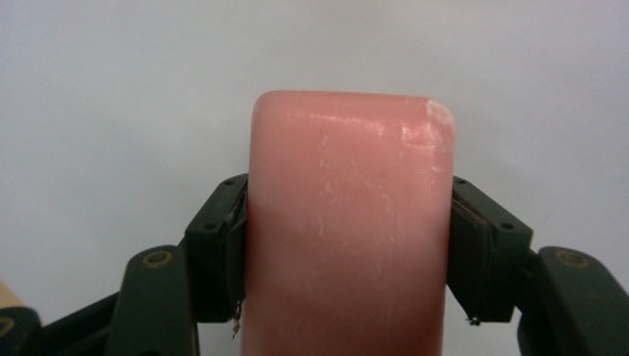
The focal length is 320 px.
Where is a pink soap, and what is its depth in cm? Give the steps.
Location: (350, 168)
Opposite edges: (248, 222), (447, 231)
Size in pixels = √((447 − 248)² + (231 − 222)²) = 199 px
Physical size ≈ 4.3 cm
Distance = focal length × physical size ÷ size in pixels = 320 × 4.3 ÷ 199 = 6.9 cm
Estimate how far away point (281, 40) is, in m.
0.158
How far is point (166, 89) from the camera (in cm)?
15.8
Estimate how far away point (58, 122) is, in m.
0.160
